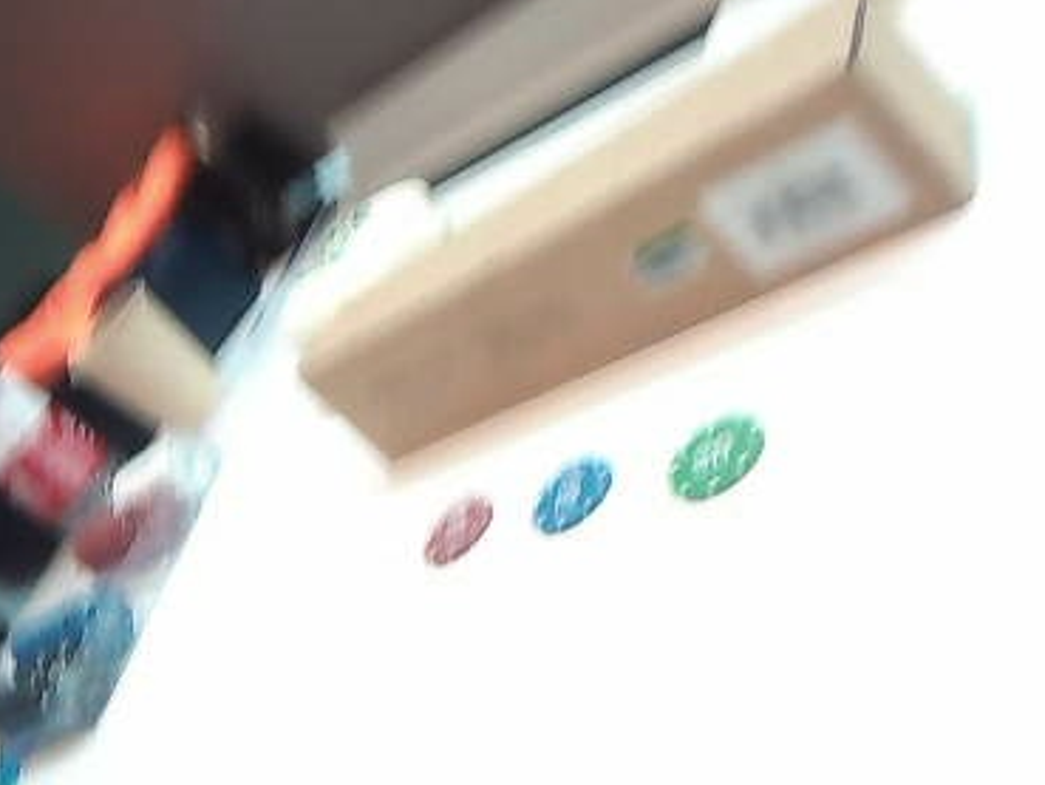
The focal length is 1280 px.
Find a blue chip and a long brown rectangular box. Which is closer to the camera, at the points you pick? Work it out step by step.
Blue chip: pixel (579, 488), depth ≈ 47.7 cm
Long brown rectangular box: pixel (805, 143), depth ≈ 42.7 cm
Comparison: 42.7 < 47.7
Closer to the camera: long brown rectangular box
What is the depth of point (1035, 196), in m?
0.404
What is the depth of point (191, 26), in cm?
100.3
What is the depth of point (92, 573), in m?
0.772
